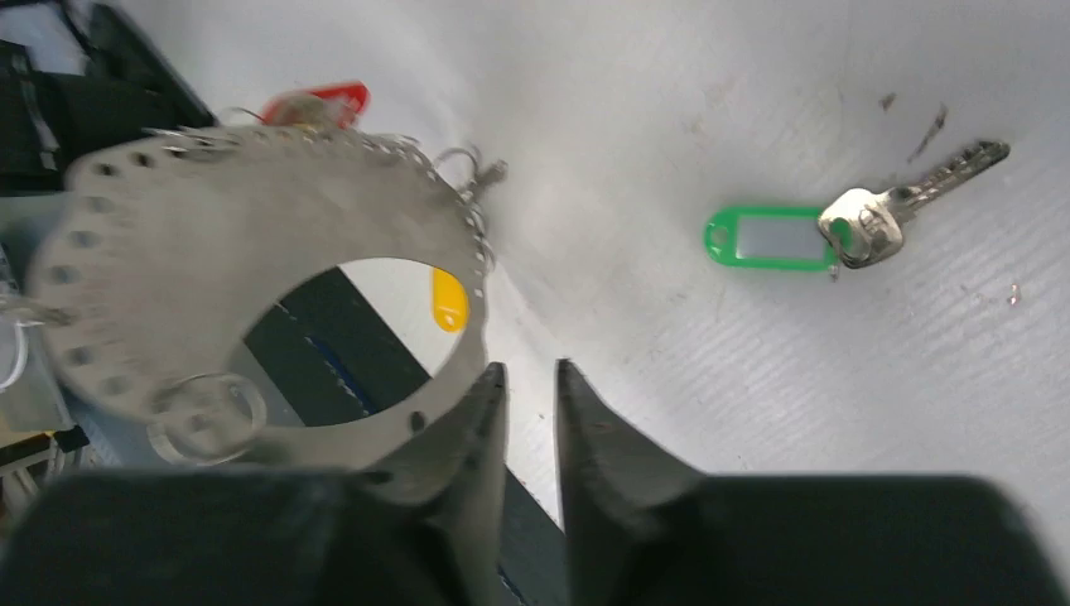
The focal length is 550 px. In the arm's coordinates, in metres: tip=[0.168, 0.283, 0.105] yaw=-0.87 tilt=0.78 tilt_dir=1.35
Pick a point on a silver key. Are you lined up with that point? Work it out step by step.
Silver key: pixel (859, 224)
Where the gripper would land if lowered straight down: (645, 298)
Offset right in the picture ~ 0.071 m
Offset up in the picture ~ 0.037 m
Picture right, in the arm's axes = (cos(yaw), sin(yaw)) = (cos(-0.87), sin(-0.87)) = (0.645, -0.764)
Picture up, in the arm's axes = (-sin(yaw), cos(yaw)) = (0.764, 0.645)
Move = offset right * picture right + offset up * picture up = 0.071 * (0.645, -0.764) + 0.037 * (0.764, 0.645) = (0.074, -0.030) m
New position = tip + move = (0.168, 0.283) + (0.074, -0.030) = (0.242, 0.253) m
Distance to move = sqrt(0.074**2 + (-0.030)**2) = 0.080 m
Lined up (within 0.02 m)? 0.080 >= 0.02, so no
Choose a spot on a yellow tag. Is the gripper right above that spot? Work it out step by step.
Yellow tag: pixel (454, 306)
Where the gripper would land if lowered straight down: (645, 298)
Offset right in the picture ~ -0.095 m
Offset up in the picture ~ -0.017 m
Picture right, in the arm's axes = (cos(yaw), sin(yaw)) = (cos(-0.87), sin(-0.87)) = (0.645, -0.764)
Picture up, in the arm's axes = (-sin(yaw), cos(yaw)) = (0.764, 0.645)
Move = offset right * picture right + offset up * picture up = -0.095 * (0.645, -0.764) + (-0.017) * (0.764, 0.645) = (-0.074, 0.062) m
New position = tip + move = (0.168, 0.283) + (-0.074, 0.062) = (0.094, 0.345) m
Distance to move = sqrt((-0.074)**2 + 0.062**2) = 0.097 m
Lined up (within 0.02 m)? 0.097 >= 0.02, so no
